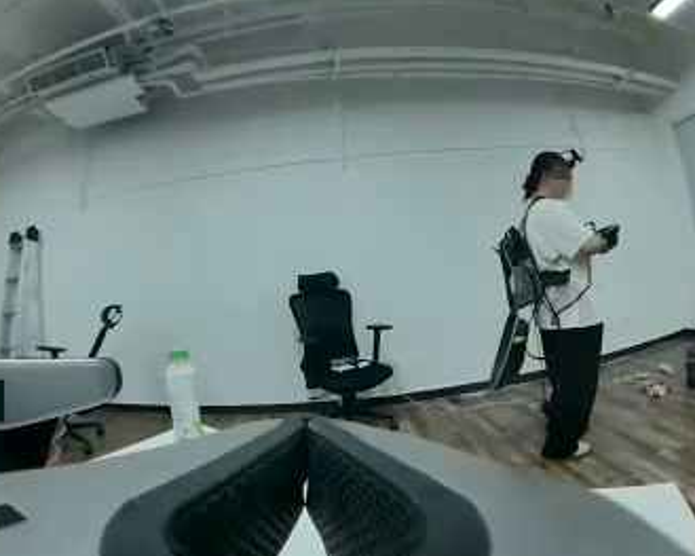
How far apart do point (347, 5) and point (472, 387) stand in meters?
3.387

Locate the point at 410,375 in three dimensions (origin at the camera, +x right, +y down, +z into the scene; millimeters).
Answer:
(540, 822, 2654)

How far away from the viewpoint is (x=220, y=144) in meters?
2.538

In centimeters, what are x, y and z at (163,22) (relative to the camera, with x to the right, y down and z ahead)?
(-115.3, -164.9, 148.1)

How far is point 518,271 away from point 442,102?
2.051 m

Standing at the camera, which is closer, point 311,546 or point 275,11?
point 311,546

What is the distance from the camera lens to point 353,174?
2629mm

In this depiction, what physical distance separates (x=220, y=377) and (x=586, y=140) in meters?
4.265

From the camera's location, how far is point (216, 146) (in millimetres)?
2533

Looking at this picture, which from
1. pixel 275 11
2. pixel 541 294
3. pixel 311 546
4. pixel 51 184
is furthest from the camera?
pixel 51 184

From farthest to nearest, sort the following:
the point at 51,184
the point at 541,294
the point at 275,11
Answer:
the point at 51,184
the point at 275,11
the point at 541,294

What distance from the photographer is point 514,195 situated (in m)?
2.738

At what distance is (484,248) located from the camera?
2.705 metres

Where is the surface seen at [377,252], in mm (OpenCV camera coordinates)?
(247, -207, 2631)

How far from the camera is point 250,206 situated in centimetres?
254.5

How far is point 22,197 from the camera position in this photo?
2350mm

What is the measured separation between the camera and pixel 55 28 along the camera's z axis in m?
1.562

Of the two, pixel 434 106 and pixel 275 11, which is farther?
pixel 434 106

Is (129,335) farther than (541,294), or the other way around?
(129,335)

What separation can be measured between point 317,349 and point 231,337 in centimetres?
76.9

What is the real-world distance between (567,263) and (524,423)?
4.132ft

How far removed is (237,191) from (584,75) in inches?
135.33

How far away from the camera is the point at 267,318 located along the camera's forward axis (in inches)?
100.08
